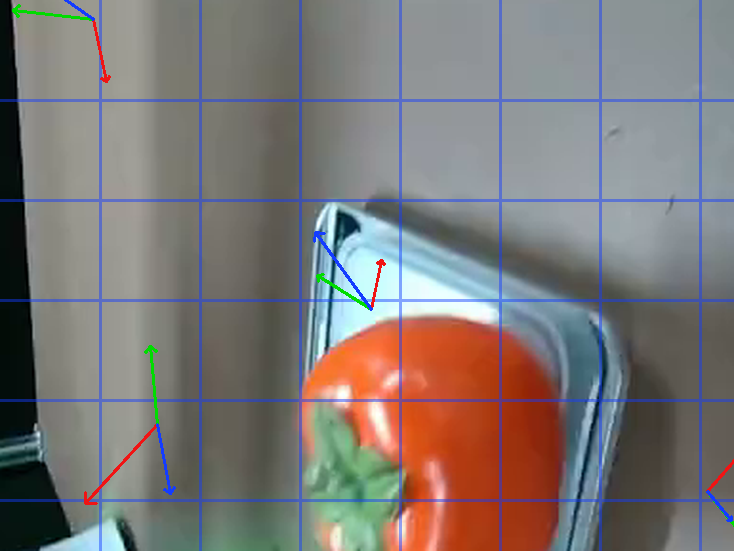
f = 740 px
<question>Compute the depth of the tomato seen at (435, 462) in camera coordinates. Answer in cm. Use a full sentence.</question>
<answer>The distance between the camera and the tomato seen at (435, 462) comes out to 18.6 cm.</answer>
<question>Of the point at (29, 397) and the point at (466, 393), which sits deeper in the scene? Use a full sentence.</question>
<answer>Out of the point at (29, 397) and the point at (466, 393), the one further from the camera is the point at (29, 397).</answer>
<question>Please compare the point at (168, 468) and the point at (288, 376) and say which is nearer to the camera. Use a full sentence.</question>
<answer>From the camera's viewpoint, the closer of the point at (168, 468) and the point at (288, 376) is the point at (288, 376).</answer>
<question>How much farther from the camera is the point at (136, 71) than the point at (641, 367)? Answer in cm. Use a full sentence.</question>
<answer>In this image, the point at (136, 71) is behind the point at (641, 367) by roughly 45.0 cm.</answer>
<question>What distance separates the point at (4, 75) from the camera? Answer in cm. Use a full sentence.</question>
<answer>The point at (4, 75) is at a depth of 115.3 cm.</answer>
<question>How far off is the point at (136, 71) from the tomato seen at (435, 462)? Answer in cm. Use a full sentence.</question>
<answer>A string stretched from the tomato seen at (435, 462) to the point at (136, 71) would measure 59.6 cm.</answer>
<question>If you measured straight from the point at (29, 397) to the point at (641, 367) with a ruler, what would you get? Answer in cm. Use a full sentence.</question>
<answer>The 3D distance between the point at (29, 397) and the point at (641, 367) comes to 128.7 cm.</answer>
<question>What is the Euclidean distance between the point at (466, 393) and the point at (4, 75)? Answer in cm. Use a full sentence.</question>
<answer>Between the point at (466, 393) and the point at (4, 75), the distance is 115.8 cm.</answer>
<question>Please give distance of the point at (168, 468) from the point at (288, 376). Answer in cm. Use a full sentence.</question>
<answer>Measured point to point, the point at (168, 468) and the point at (288, 376) are 31.1 cm apart.</answer>
